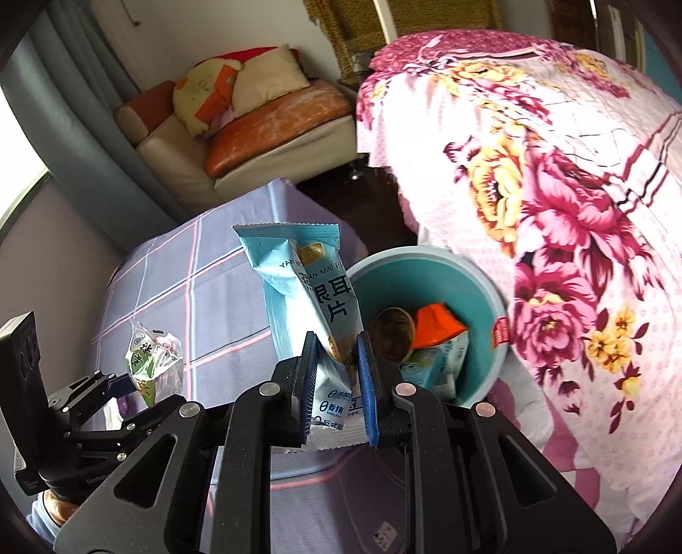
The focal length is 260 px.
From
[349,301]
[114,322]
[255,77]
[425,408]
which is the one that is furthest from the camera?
[255,77]

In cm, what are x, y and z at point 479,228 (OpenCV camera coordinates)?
(17.0, -5.6, 27.6)

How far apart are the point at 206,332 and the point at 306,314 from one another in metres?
0.253

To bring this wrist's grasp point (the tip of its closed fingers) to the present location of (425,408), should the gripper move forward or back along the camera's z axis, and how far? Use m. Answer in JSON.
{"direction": "back", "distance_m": 0.062}

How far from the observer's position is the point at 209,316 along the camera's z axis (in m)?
0.324

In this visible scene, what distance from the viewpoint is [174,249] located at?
45.9cm

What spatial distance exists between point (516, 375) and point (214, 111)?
151.0 centimetres

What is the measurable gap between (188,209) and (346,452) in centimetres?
110.8

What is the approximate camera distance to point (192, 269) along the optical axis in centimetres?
39.5

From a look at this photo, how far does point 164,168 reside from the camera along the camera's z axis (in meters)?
0.816

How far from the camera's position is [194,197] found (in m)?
0.968

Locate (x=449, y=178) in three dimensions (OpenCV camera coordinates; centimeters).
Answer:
(14.4, -12.3, 29.9)

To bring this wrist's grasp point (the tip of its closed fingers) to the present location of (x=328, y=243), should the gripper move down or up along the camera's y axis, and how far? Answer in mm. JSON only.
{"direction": "up", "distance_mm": 53}

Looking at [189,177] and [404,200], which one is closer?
[404,200]

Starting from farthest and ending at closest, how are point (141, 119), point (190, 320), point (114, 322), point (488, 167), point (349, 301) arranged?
1. point (141, 119)
2. point (114, 322)
3. point (190, 320)
4. point (488, 167)
5. point (349, 301)

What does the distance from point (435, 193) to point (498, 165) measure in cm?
12.0

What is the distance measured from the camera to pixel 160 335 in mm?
165

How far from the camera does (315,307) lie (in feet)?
0.379

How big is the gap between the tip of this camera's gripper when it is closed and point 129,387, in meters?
0.199

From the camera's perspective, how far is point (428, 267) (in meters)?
0.352

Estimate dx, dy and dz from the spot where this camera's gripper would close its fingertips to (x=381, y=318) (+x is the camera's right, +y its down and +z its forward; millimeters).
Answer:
(75, 37, 308)

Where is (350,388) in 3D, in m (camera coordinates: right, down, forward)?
(0.006, 0.050, 0.109)

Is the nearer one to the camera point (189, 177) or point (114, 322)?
point (114, 322)

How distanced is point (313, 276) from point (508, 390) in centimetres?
39.0

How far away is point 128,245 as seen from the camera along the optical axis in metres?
0.736

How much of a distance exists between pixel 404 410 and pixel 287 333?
0.080 metres

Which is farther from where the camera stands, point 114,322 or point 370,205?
point 370,205
